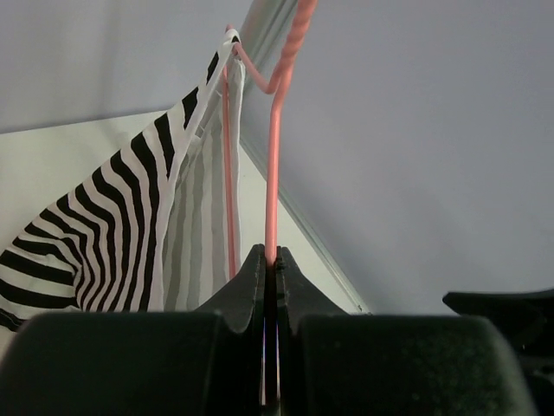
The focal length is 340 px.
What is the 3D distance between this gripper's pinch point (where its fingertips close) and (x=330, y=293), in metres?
0.622

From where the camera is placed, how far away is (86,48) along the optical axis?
0.527 metres

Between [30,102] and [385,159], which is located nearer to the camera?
[30,102]

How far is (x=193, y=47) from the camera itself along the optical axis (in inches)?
26.05

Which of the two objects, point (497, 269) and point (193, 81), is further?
point (193, 81)

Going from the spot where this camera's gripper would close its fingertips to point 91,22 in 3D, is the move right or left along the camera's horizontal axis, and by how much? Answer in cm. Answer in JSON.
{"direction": "left", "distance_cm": 27.6}

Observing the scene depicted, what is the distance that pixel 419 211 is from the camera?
0.673m

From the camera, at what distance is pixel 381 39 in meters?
0.611

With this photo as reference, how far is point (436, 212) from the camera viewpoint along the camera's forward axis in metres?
0.651

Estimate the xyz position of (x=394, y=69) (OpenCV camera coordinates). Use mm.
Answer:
(212, -259, 614)

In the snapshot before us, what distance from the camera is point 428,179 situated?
0.641 m

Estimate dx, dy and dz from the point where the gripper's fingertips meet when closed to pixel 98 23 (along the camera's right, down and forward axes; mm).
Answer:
(-270, -301, 354)

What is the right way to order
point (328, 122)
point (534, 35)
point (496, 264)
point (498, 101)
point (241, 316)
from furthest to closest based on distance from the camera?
point (328, 122)
point (496, 264)
point (498, 101)
point (534, 35)
point (241, 316)

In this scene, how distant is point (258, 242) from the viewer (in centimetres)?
71.3

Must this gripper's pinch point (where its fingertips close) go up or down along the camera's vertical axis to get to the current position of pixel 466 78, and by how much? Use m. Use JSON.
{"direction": "up", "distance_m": 0.236}

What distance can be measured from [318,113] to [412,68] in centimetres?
21.9

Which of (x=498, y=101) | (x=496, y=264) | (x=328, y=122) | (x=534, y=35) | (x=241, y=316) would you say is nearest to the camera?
(x=241, y=316)

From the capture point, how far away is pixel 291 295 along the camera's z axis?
9.0 centimetres

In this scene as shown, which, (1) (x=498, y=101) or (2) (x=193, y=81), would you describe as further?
(2) (x=193, y=81)

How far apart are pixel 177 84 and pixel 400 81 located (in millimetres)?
458

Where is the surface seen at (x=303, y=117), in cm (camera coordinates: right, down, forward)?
(5.8, -21.7, 78.3)

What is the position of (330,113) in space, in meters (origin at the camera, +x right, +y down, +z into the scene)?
(0.113, -0.211, 0.733)

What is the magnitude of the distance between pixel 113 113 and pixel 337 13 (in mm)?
488

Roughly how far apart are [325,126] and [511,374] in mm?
753

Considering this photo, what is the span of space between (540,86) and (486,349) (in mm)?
617

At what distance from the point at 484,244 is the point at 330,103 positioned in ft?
1.348

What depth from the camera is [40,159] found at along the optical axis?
22.53 inches
